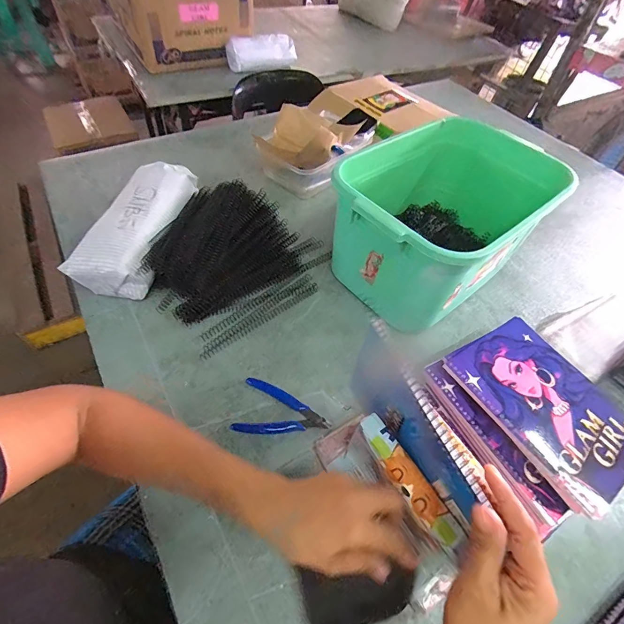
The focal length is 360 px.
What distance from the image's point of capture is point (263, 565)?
37.1 centimetres

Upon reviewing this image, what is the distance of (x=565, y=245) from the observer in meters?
0.726

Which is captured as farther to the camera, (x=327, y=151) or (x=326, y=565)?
(x=327, y=151)

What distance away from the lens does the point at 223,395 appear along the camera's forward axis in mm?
481

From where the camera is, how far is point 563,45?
1.925 metres

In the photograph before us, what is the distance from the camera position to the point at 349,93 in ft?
3.056

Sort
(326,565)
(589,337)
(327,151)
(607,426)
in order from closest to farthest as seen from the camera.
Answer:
(326,565) → (607,426) → (589,337) → (327,151)

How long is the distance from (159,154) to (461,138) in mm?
708

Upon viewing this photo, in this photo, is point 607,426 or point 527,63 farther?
point 527,63

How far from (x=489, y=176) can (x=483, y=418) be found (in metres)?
0.484

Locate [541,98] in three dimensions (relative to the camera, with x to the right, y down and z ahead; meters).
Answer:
(1.333, -1.238, 2.083)

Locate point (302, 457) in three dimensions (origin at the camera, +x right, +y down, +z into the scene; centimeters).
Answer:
(-1.2, 17.5, 43.2)

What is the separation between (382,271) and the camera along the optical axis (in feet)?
1.693

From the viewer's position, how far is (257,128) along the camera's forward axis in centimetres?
93.3

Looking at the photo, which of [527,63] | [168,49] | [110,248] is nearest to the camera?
[110,248]

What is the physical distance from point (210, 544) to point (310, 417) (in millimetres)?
174

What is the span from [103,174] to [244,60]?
100.2cm

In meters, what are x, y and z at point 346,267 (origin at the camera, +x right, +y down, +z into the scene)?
(0.058, -0.074, 0.591)

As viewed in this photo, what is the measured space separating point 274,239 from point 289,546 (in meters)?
0.470

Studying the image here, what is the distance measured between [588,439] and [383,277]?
11.95 inches

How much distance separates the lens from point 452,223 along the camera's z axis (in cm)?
71.1

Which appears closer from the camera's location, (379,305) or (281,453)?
(281,453)

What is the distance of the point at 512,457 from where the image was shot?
0.394 meters
